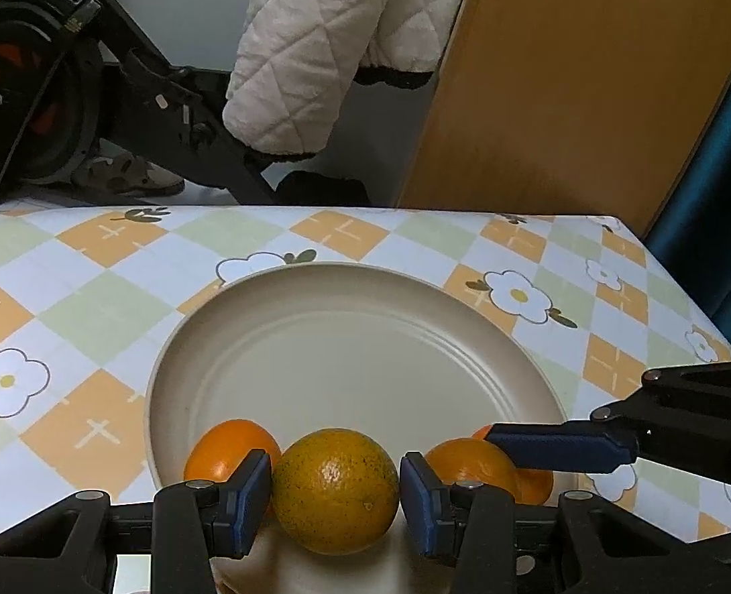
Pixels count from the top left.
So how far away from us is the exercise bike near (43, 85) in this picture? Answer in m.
About 0.815 m.

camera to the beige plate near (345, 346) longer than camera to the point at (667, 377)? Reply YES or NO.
YES

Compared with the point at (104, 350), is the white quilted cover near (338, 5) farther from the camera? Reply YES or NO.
YES

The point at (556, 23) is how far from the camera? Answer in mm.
441 mm or so.

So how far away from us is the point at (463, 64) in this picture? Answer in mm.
493 mm from the camera.

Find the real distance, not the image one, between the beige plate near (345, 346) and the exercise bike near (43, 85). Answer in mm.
~977 mm

